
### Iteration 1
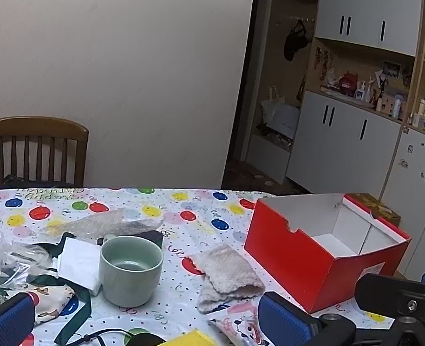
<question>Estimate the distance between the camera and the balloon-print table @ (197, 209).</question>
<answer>81 cm</answer>
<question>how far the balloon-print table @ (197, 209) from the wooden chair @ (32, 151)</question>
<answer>87 cm</answer>
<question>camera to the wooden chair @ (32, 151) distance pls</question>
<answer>129 cm</answer>
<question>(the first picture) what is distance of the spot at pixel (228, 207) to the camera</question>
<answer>86 cm</answer>

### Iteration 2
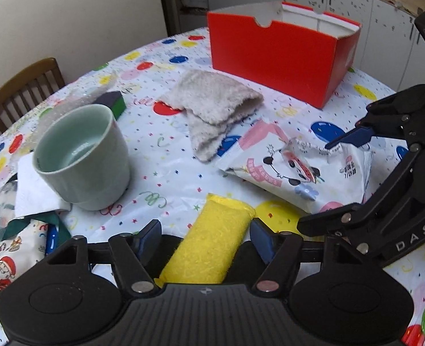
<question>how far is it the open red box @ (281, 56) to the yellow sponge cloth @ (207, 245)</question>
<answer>26 cm</answer>
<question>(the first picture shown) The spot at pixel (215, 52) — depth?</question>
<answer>155 cm</answer>
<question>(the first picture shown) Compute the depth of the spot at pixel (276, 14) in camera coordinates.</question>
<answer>326 cm</answer>
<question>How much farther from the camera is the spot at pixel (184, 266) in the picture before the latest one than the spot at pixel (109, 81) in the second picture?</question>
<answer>22 cm</answer>
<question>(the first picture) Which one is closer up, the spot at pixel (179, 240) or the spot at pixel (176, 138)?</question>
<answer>The spot at pixel (179, 240)</answer>
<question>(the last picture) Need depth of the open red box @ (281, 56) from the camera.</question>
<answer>26 cm</answer>
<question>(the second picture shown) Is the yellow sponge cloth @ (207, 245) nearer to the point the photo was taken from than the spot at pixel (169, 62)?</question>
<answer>Yes</answer>
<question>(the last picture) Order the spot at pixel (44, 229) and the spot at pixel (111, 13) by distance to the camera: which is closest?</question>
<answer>The spot at pixel (44, 229)</answer>
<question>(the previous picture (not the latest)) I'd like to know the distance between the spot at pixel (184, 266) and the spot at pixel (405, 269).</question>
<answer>204 cm</answer>
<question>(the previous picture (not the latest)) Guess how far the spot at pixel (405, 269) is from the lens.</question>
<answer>203 cm</answer>
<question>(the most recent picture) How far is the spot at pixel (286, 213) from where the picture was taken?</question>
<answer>18 cm</answer>
